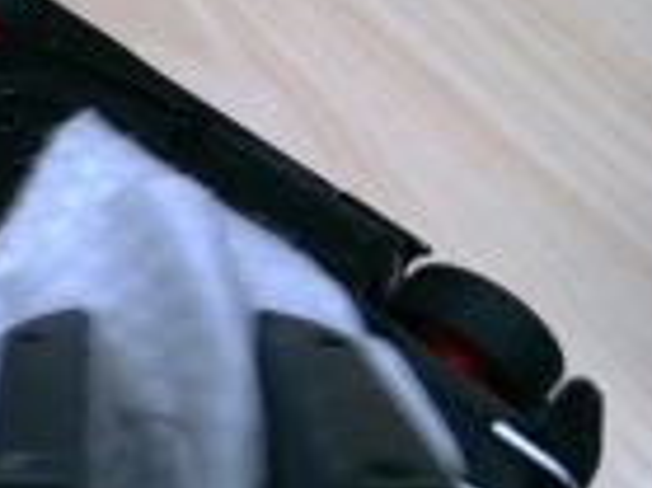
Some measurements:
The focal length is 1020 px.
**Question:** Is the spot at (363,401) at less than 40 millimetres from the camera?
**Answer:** no

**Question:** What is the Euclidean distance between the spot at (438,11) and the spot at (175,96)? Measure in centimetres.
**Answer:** about 9 centimetres

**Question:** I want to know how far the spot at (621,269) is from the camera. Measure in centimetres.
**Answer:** about 19 centimetres

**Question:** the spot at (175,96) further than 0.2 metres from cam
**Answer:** no

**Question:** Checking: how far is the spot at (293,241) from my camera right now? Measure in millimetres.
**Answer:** about 118 millimetres

